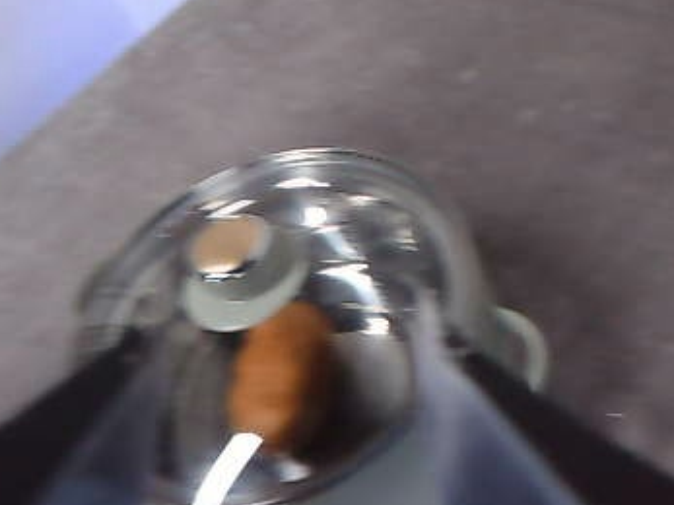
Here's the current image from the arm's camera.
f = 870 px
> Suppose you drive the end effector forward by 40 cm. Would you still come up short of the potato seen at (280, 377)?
no
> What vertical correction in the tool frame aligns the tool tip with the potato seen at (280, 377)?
21.5 cm down
